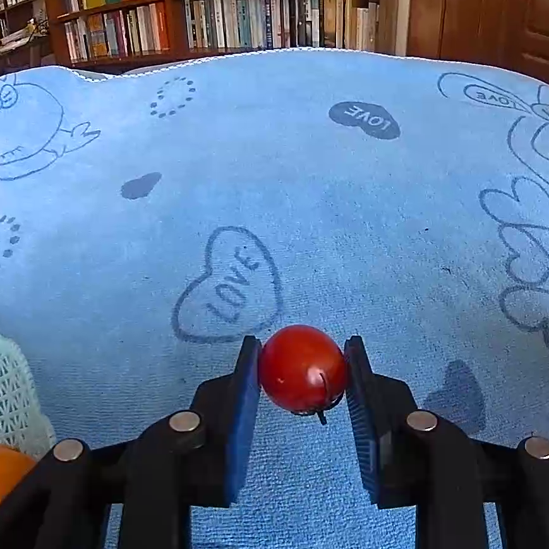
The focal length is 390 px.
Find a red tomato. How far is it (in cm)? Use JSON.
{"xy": [302, 366], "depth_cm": 10.5}
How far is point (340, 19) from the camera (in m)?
1.122
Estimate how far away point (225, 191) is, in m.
0.260
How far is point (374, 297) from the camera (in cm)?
19.7
